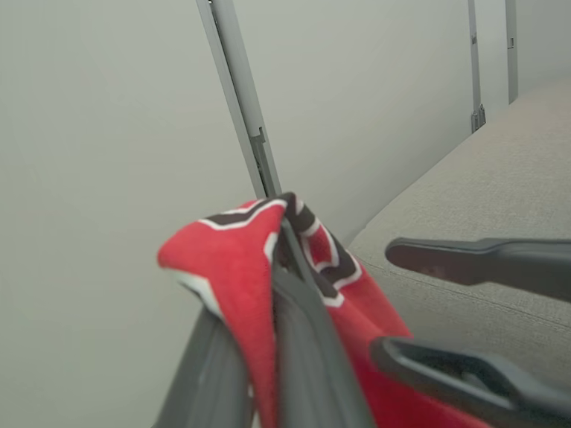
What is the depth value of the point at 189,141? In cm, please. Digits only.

65.4

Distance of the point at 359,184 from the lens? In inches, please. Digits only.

40.6

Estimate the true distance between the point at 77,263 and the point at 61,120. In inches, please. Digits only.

8.7

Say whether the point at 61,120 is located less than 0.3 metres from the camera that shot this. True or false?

False.

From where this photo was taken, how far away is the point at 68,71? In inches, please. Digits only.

19.7

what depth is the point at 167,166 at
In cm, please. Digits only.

63.1

